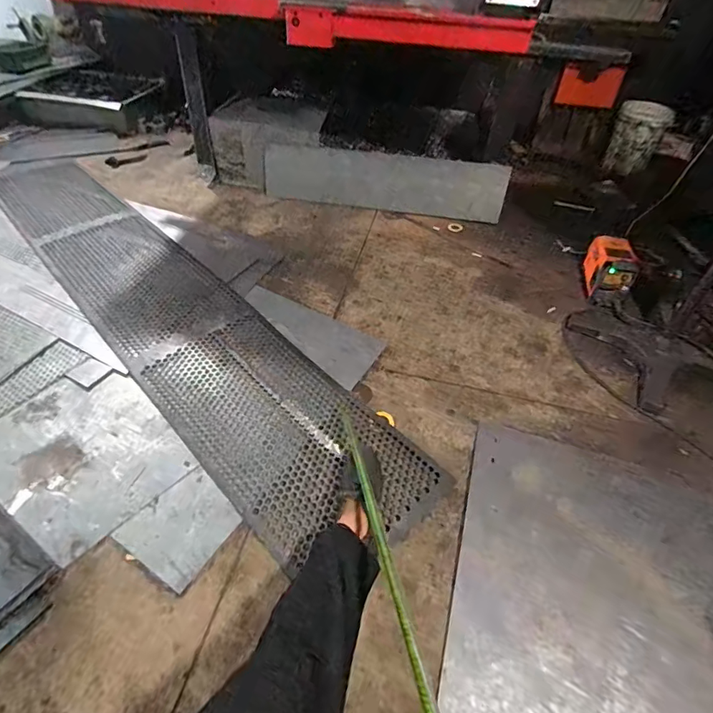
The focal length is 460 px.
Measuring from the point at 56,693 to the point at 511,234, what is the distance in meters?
2.406

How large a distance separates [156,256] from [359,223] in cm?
100.9

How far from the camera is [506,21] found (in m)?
1.440

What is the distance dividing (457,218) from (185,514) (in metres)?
1.953

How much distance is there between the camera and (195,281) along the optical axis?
1.867 m

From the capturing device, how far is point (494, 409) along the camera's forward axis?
1543 mm

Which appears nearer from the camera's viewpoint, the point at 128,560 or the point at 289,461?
the point at 128,560

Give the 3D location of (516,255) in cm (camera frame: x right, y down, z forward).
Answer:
(77.9, -50.0, 226.9)

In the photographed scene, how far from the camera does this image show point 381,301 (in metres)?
1.932

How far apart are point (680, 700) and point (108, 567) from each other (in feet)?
4.215

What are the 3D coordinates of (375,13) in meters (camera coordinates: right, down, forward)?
(0.063, -1.201, 1.562)

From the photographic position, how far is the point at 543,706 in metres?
0.992

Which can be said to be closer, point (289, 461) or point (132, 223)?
point (289, 461)

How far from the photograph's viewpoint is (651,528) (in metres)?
1.344

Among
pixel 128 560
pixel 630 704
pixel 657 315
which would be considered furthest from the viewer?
pixel 657 315

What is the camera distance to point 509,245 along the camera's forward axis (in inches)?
91.93

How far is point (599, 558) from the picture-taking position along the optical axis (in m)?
1.224

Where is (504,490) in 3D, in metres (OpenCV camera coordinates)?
(0.404, 0.365, 1.307)

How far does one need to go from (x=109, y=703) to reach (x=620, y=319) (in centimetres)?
199.2

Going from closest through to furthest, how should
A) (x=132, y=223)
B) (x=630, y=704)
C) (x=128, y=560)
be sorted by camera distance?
1. (x=630, y=704)
2. (x=128, y=560)
3. (x=132, y=223)

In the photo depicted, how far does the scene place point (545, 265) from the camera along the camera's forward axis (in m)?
2.198

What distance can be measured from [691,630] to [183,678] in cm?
113.0

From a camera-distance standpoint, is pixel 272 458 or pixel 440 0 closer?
pixel 272 458
